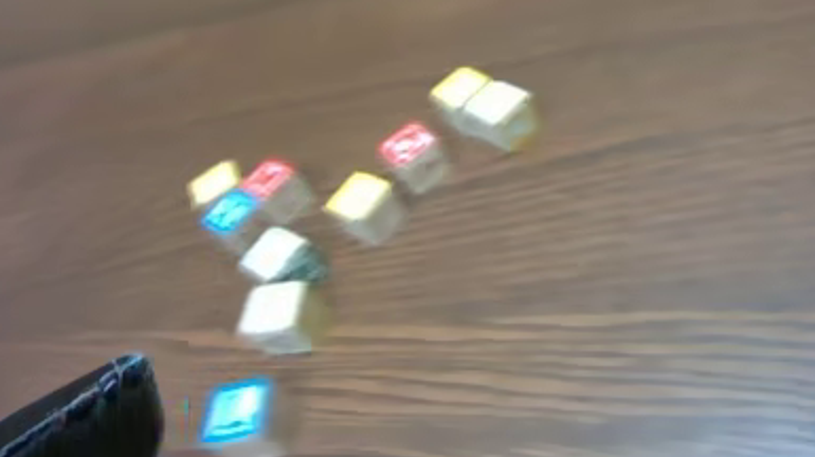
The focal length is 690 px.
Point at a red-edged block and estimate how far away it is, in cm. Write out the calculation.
Position in the image: (411, 149)
Opposite edges: (393, 134), (440, 180)
Size in pixels = sqrt((440 - 393)^2 + (180 - 134)^2) = 66 px
Physical size ≈ 4.3 cm
Depth = focal length * physical size / size in pixels = 690 * 4.3 / 66 = 45.0 cm
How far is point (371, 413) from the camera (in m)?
0.35
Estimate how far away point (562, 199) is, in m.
0.41
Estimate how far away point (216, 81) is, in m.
0.65
